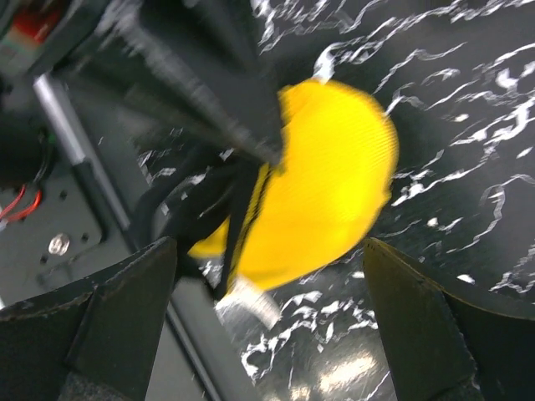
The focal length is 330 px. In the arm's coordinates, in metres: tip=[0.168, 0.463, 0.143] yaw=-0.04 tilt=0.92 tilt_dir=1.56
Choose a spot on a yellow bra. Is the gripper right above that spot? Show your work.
Yellow bra: pixel (322, 204)
Where the gripper would land: (267, 245)
Offset right in the picture: about 0.025 m
Offset up in the picture: about 0.019 m
Picture right, in the arm's axes = (cos(yaw), sin(yaw)) = (cos(-0.04), sin(-0.04)) = (0.999, -0.040)
Picture up, in the arm's axes = (-sin(yaw), cos(yaw)) = (0.040, 0.999)
Move = offset right * picture right + offset up * picture up = 0.025 * (0.999, -0.040) + 0.019 * (0.040, 0.999) = (0.026, 0.018) m
New position = tip + move = (0.168, 0.463) + (0.026, 0.018) = (0.194, 0.481) m
Length of the move = sqrt(0.026^2 + 0.018^2) = 0.032 m
Lined up (within 0.02 m)? 0.032 >= 0.02, so no
